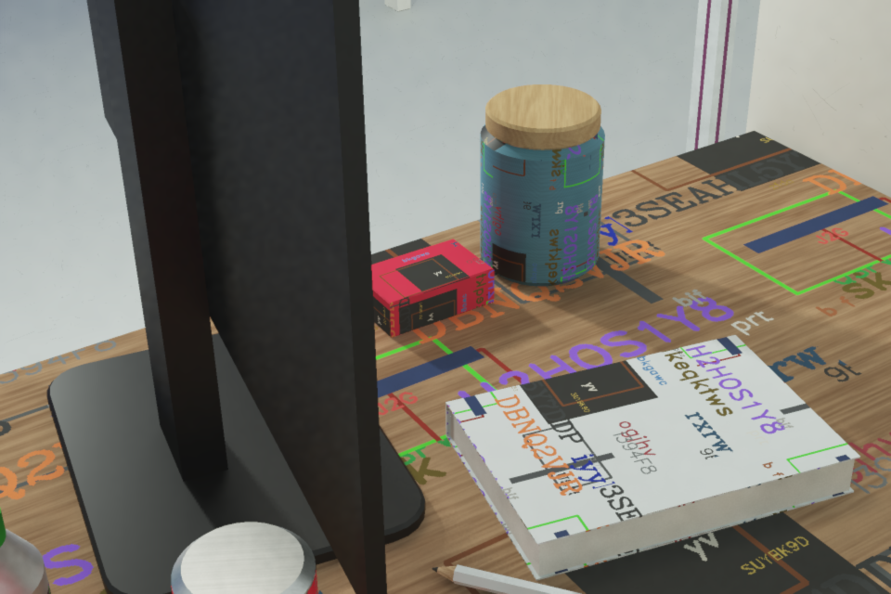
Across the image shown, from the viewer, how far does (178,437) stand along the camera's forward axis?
2.383 feet

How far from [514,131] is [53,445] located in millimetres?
340

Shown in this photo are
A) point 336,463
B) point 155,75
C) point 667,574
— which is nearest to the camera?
point 336,463

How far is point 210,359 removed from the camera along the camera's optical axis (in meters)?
0.711

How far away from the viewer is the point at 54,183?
9.685 ft

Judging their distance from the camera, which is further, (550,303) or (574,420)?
(550,303)

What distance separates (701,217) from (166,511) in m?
0.473

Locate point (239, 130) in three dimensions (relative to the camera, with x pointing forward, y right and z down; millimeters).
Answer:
(546, -82, -66)

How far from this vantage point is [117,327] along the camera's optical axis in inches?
96.86

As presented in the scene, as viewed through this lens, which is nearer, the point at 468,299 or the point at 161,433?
the point at 161,433

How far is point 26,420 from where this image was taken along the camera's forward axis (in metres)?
0.807

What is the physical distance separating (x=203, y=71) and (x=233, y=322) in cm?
12.5

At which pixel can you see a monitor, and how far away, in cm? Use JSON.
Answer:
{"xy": [271, 279], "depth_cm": 55.2}

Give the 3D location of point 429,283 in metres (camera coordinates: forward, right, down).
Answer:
(0.883, -0.010, -0.009)

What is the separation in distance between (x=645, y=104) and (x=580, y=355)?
2490mm

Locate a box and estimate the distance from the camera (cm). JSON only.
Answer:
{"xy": [429, 287], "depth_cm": 87.9}

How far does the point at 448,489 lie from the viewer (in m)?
0.748

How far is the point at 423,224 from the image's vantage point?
2.774 metres

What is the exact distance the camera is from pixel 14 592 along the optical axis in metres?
0.570
